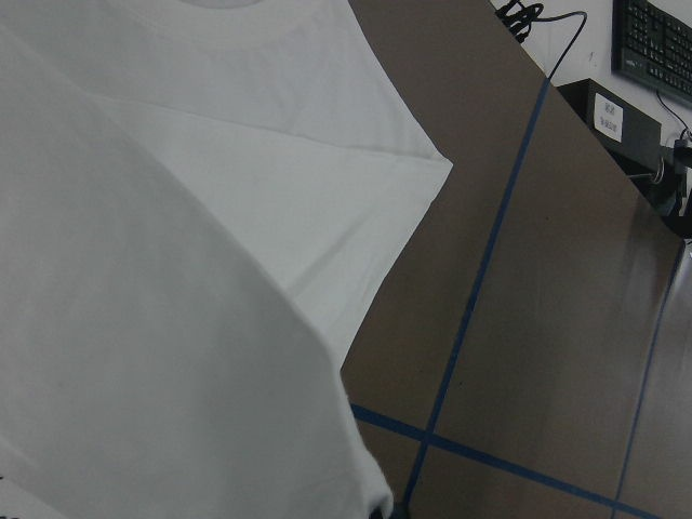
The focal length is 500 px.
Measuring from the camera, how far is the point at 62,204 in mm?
258

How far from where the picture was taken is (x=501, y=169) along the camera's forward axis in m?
0.512

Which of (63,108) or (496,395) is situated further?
(496,395)

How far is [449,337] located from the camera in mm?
469

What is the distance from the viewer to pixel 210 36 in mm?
327

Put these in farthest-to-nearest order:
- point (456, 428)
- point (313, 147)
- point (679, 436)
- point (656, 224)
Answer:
point (679, 436) → point (656, 224) → point (456, 428) → point (313, 147)

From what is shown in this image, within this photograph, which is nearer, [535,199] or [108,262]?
[108,262]

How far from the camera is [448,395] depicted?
18.48 inches

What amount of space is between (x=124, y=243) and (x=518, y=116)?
418 millimetres

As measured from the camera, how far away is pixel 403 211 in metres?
0.429

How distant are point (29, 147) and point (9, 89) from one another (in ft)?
0.109

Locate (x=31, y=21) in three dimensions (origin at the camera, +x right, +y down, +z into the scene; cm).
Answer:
(-16.9, -12.9, 26.8)

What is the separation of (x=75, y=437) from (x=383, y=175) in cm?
28.4

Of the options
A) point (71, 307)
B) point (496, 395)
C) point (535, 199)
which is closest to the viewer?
point (71, 307)

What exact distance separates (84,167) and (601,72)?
82.0 centimetres

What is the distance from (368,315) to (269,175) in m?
0.139

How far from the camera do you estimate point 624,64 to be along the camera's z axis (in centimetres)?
83.8

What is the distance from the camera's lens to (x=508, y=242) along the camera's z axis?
0.521 metres

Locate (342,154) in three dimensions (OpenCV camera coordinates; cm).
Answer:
(-0.3, -8.4, 39.1)

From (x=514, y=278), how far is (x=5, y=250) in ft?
1.462

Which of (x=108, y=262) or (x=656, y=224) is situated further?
(x=656, y=224)

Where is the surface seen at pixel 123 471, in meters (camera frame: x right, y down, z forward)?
(-0.111, 0.104, 0.250)

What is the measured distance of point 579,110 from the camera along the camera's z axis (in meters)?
0.683
